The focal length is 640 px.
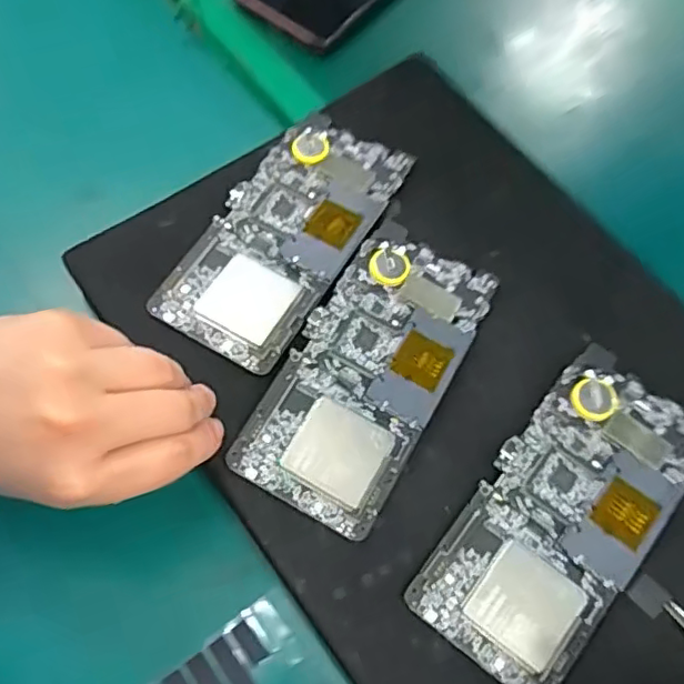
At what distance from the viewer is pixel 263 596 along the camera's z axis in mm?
287

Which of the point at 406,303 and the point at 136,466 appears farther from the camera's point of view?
the point at 406,303

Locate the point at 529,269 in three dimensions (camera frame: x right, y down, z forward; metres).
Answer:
(0.098, -0.037, 0.350)

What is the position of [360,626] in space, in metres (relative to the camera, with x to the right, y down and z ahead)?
(0.008, 0.125, 0.267)

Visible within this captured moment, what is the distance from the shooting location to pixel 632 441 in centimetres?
30.1

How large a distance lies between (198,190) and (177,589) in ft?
0.703

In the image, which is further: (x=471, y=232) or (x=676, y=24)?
(x=676, y=24)

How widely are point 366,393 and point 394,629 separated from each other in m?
0.107

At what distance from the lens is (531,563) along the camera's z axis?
0.277 m

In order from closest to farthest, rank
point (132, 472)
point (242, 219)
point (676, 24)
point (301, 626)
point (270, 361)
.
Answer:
point (132, 472) < point (301, 626) < point (270, 361) < point (242, 219) < point (676, 24)

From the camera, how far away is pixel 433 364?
314mm

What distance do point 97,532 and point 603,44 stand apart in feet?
1.958

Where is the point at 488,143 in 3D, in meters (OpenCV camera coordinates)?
(0.083, -0.111, 0.385)

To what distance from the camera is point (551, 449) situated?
29.9 centimetres

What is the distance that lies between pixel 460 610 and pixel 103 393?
17.3 cm

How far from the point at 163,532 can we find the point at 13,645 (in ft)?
0.271

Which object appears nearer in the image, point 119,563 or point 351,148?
point 119,563

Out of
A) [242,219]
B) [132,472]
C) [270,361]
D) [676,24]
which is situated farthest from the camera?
[676,24]

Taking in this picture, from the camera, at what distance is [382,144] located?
14.84 inches

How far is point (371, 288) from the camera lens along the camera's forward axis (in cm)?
33.1

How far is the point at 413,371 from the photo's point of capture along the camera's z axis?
1.018 feet

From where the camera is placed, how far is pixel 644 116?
670 mm

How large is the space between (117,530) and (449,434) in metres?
0.171
